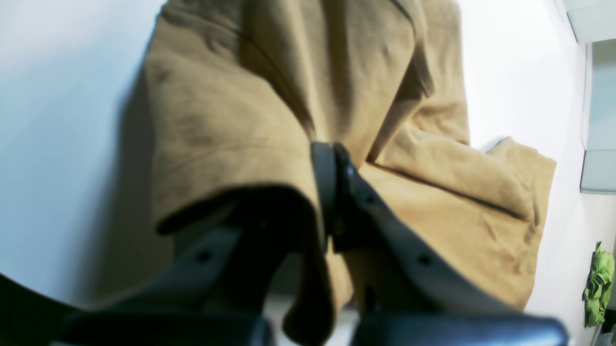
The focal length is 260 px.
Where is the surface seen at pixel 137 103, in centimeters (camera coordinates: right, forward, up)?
(-9.1, 13.5, 3.8)

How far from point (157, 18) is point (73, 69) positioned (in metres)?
0.047

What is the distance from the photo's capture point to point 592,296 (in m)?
0.700

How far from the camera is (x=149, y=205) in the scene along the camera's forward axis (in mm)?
138

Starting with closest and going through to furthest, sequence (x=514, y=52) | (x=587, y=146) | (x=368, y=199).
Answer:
(x=368, y=199) → (x=514, y=52) → (x=587, y=146)

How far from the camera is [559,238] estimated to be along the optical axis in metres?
0.519

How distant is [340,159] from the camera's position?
0.104 metres

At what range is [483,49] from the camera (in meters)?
0.331

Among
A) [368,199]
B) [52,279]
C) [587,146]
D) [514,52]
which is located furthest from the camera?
[587,146]

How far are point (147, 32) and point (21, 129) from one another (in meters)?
0.073

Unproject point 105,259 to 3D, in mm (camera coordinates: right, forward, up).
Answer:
(-103, 128, -42)

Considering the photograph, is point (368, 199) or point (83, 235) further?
point (83, 235)

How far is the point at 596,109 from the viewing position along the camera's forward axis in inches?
24.01

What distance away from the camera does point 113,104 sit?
0.130 m

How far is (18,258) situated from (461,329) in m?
0.170

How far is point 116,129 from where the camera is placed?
13.1 cm

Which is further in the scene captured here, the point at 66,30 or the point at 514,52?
the point at 514,52

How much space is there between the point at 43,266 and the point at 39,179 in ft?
0.131

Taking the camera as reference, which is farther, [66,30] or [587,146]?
[587,146]

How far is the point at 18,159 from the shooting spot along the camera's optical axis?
0.114m

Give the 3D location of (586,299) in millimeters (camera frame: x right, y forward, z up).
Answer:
(736, 686, -333)

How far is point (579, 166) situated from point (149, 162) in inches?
32.03

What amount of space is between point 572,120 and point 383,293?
0.723m
